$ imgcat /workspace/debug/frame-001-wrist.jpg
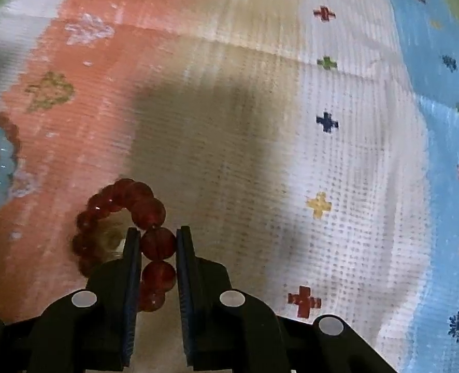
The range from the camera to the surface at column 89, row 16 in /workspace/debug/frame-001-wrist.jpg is 9 in.
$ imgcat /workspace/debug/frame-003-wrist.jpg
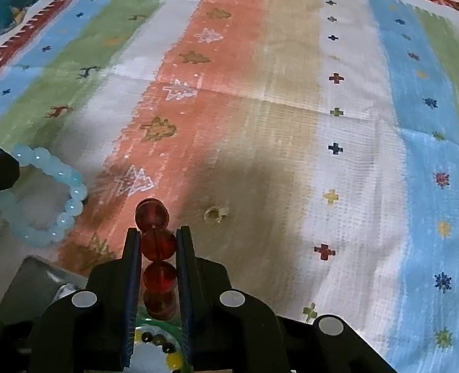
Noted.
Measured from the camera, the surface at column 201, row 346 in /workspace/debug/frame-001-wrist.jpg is 3 in away.
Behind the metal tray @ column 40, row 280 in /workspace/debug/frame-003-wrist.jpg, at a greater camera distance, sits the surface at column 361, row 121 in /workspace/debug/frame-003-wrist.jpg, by 6 in.
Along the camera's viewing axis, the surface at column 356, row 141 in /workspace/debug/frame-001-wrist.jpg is 8 in out.
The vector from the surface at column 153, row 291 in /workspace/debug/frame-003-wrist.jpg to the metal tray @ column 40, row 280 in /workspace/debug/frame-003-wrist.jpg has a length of 6 in.
